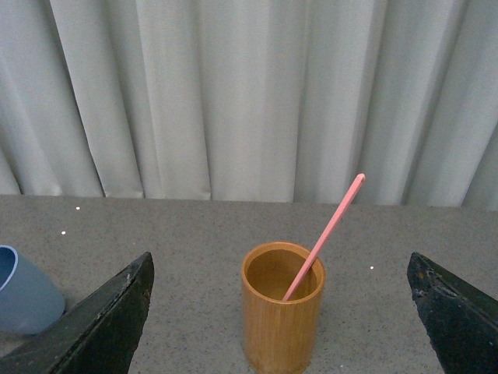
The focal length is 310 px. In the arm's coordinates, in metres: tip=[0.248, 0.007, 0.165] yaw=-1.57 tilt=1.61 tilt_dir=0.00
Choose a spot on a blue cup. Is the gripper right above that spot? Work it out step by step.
Blue cup: at (32, 303)
Going straight down, the gripper lands: below the picture
Error right in the picture ≈ -0.271 m
Error up in the picture ≈ 0.179 m
Picture right, in the arm's axes = (cos(yaw), sin(yaw)) = (cos(-1.57), sin(-1.57)) = (0.001, -1.000)
Picture up, in the arm's axes = (-sin(yaw), cos(yaw)) = (1.000, 0.001)
Move = error right · picture right + error up · picture up = -0.271 · (0.001, -1.000) + 0.179 · (1.000, 0.001) = (0.179, 0.271) m
Target = tip + move = (0.248, 0.007) + (0.179, 0.271) = (0.427, 0.278) m
Distance to move = √(0.179² + 0.271²) = 0.325 m
Lined up (within 0.02 m)? 0.325 ≥ 0.02, so no
